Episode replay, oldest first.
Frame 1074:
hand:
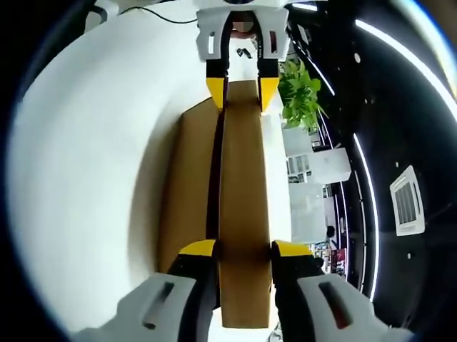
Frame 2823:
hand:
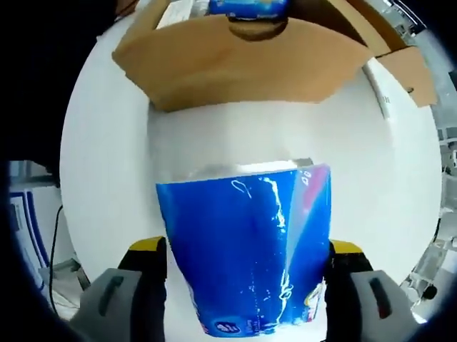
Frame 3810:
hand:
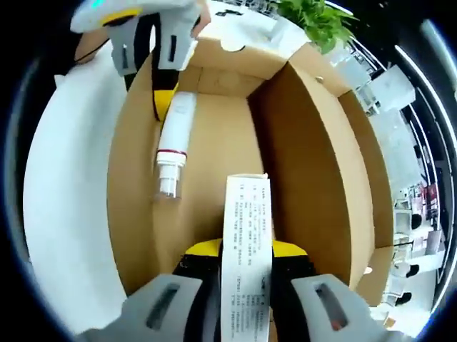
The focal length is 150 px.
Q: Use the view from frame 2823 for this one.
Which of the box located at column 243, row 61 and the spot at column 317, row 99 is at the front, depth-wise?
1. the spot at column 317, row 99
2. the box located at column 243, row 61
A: 2
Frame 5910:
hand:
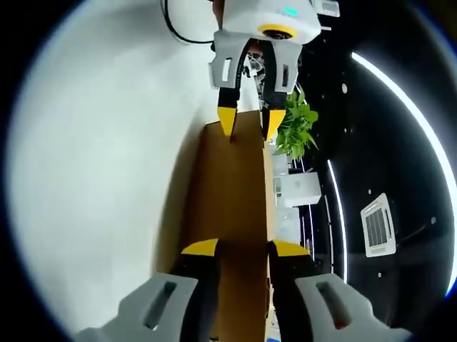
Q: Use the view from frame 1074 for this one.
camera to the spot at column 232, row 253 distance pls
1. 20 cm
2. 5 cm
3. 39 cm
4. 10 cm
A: 4
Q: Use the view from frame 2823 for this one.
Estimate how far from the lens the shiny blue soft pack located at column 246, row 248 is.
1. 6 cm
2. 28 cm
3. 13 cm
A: 1
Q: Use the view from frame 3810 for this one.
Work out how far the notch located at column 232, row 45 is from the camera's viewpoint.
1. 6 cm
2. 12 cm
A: 2
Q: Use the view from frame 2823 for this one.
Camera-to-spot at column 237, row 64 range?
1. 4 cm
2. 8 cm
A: 2
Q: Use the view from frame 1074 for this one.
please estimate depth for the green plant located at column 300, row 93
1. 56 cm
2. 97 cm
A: 1
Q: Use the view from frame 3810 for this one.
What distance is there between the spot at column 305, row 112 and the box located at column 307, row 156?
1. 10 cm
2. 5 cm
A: 2
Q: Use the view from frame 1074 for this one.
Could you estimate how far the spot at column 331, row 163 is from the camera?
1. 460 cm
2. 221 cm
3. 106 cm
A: 1
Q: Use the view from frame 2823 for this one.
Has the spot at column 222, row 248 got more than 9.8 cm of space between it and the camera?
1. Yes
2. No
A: 2
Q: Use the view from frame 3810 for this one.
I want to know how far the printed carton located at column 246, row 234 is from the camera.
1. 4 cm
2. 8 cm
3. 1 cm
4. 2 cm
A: 2
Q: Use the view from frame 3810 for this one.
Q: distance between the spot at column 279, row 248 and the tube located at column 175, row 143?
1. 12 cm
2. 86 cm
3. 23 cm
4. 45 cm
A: 1
